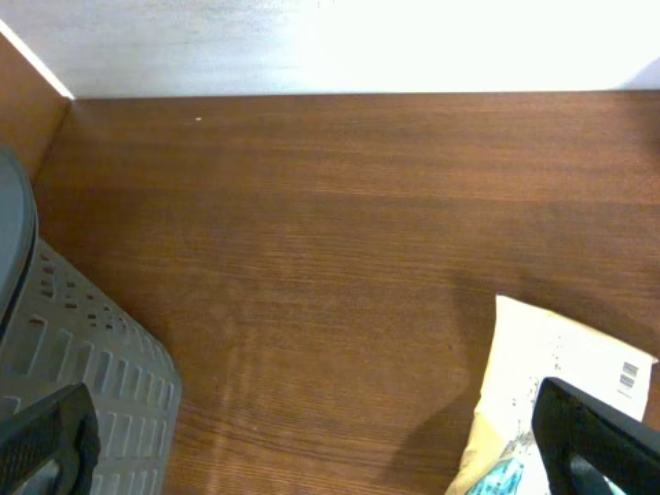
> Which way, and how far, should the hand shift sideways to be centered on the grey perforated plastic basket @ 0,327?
12.7 cm to the left
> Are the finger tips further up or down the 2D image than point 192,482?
up
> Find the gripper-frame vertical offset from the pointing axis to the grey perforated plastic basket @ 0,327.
3.5 cm down
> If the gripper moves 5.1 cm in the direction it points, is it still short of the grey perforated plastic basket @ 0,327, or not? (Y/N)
Y
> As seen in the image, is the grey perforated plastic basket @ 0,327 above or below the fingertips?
above
